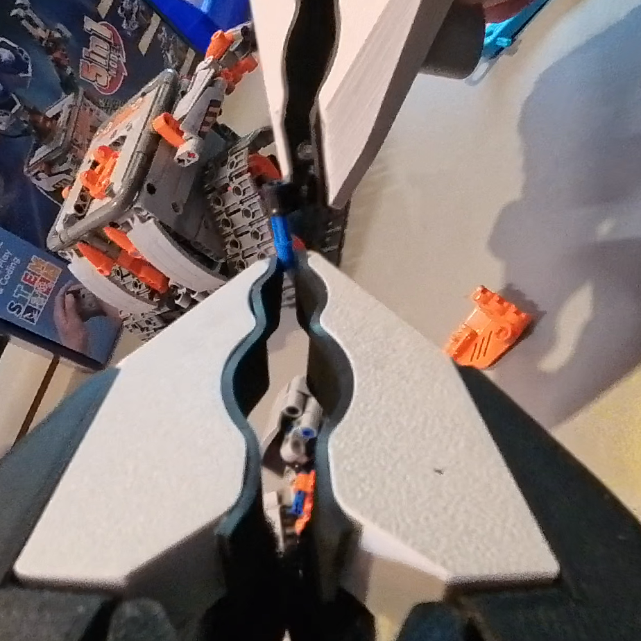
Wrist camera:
Quick one: how much further out is the blue pin seen at (280, 230) than pixel (371, 436)? Measure in cm. Roughly is fine. Number only.
6
Quick one: how much further out is pixel (395, 44) than pixel (15, 592)? Measure in cm. Roughly is fine. Number only.
7
Quick one: how much further out is pixel (33, 178) than pixel (233, 284)? Measure in cm. Roughly is fine. Number only.
29
Quick one: how much further out is pixel (411, 249) than pixel (218, 533)? Measure in cm. Roughly is fine. Number only.
22
Find the real distance, not the image one, between the blue pin seen at (280, 230) and pixel (371, 436). Measure in cm. Roughly is fine. Number only.
8
Let me check the distance from pixel (411, 249) to pixel (218, 533). Measure in cm. Roughly is fine. Number only.
23
